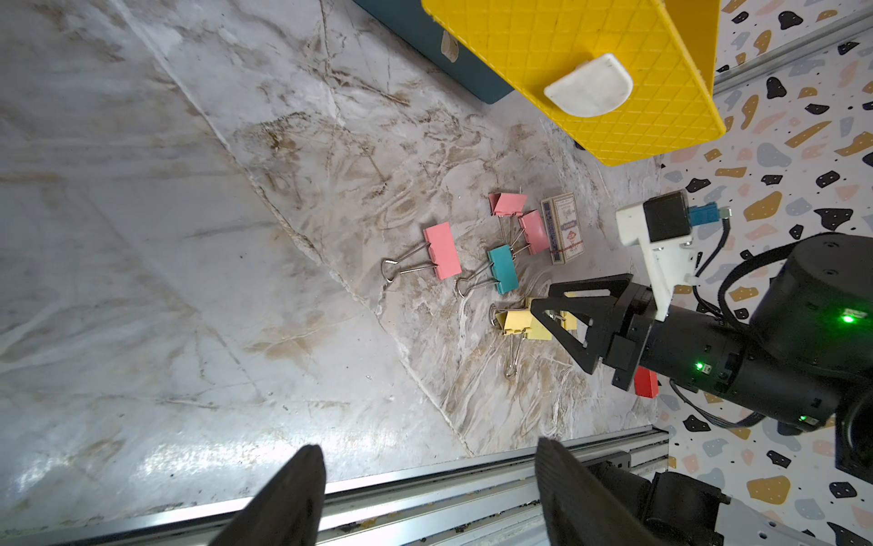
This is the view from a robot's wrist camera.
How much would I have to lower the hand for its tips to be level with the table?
175 mm
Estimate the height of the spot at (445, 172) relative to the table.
0 mm
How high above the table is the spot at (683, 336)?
173 mm
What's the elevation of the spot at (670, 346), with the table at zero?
165 mm
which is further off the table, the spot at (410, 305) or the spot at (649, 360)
The spot at (649, 360)
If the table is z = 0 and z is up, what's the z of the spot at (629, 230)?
149 mm
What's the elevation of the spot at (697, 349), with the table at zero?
181 mm
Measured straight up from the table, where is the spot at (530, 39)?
168 mm
